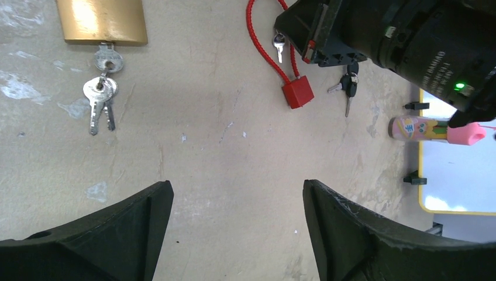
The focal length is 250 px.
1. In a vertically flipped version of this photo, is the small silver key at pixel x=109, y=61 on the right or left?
left
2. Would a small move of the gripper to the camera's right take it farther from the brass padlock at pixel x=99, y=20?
yes
